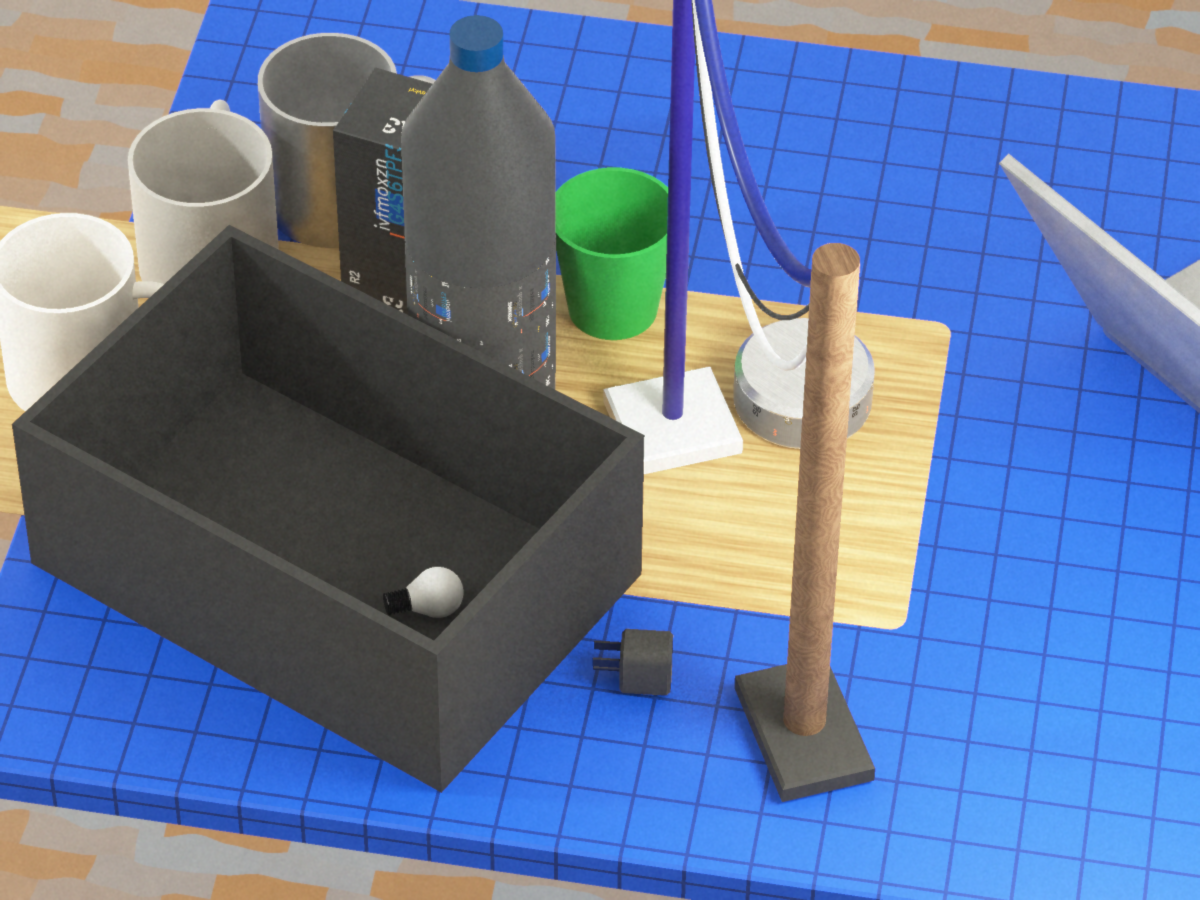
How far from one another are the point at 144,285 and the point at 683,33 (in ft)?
1.316

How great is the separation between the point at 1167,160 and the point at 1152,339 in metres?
0.260

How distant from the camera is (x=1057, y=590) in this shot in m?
2.442

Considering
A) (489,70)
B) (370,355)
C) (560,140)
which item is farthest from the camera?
(560,140)

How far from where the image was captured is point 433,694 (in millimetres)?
2274

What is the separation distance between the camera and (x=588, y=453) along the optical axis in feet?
7.843

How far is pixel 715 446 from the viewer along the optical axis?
2501mm

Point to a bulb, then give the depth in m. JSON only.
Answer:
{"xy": [428, 594], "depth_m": 2.399}

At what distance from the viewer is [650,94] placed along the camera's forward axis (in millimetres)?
2736

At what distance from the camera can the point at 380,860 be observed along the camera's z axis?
3.415 metres

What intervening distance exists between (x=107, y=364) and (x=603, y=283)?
0.318 metres

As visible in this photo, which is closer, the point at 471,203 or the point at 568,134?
the point at 471,203

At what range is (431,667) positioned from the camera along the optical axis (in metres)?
2.258

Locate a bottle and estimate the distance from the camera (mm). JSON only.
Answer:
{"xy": [482, 206], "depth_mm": 2343}

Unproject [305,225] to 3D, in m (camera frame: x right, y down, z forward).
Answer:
(-0.186, -0.142, 2.624)

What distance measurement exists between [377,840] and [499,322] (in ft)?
1.023

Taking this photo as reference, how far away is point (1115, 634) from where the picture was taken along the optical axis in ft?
7.937

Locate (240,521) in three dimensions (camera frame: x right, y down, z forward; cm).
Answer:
(-21.4, 4.3, 247.0)

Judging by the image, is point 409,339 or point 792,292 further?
point 792,292
